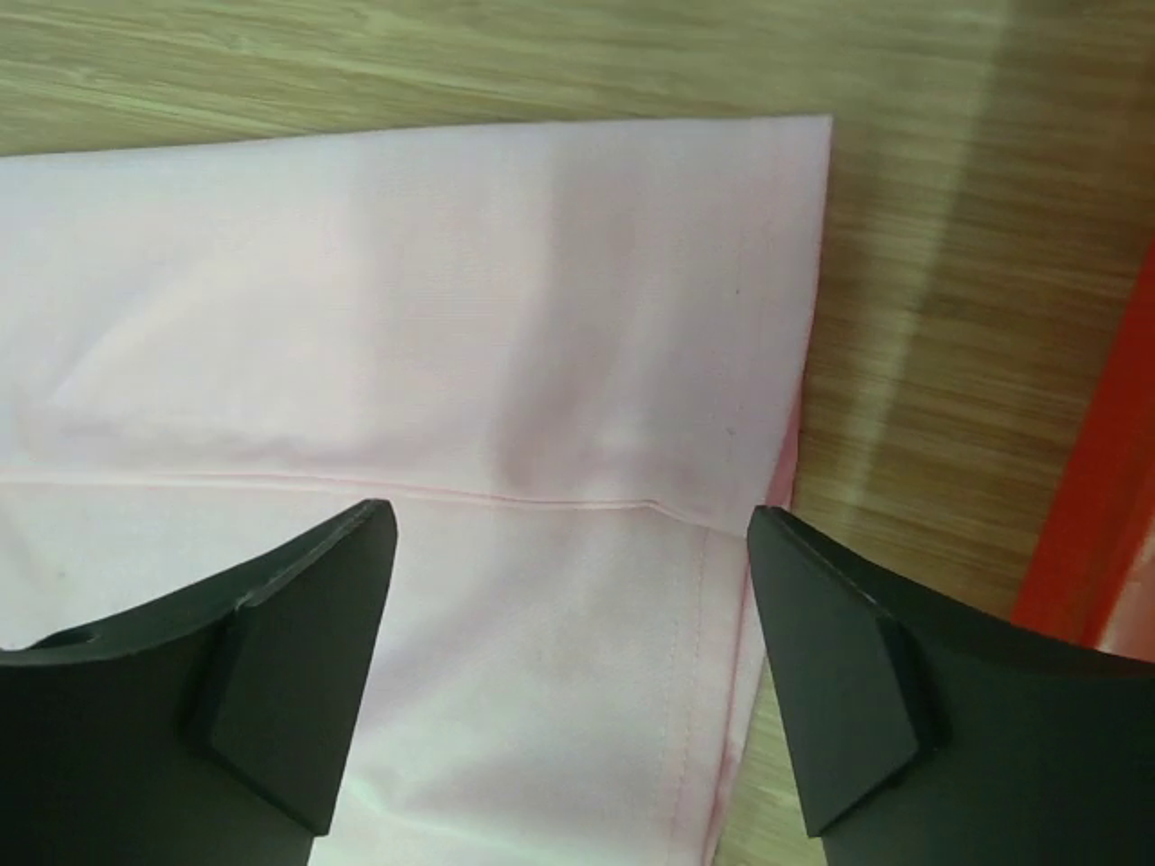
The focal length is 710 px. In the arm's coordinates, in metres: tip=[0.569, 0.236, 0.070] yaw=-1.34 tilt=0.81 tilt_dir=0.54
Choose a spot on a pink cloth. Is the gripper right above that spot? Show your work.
Pink cloth: pixel (527, 334)
Going straight down, the gripper lands at: (626, 477)
Error right in the picture ≈ -0.029 m
Error up in the picture ≈ 0.040 m
Picture right, in the arm's axes = (cos(yaw), sin(yaw)) = (cos(-1.34), sin(-1.34)) = (0.229, -0.973)
Picture up, in the arm's axes = (-sin(yaw), cos(yaw)) = (0.973, 0.229)
Move = error right * picture right + error up * picture up = -0.029 * (0.229, -0.973) + 0.040 * (0.973, 0.229) = (0.032, 0.037) m
New position = tip + move = (0.569, 0.236) + (0.032, 0.037) = (0.601, 0.273) m
Length of the move = sqrt(0.032^2 + 0.037^2) = 0.049 m
Lined up (within 0.02 m)? 0.049 >= 0.02, so no
